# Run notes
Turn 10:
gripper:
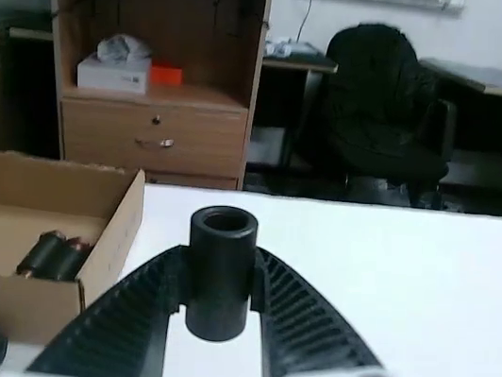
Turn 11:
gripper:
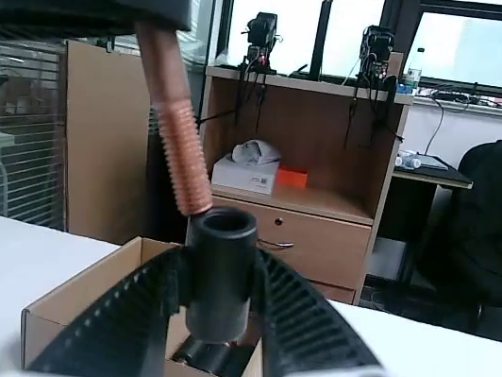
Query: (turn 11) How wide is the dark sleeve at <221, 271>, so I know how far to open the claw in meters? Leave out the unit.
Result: 0.018
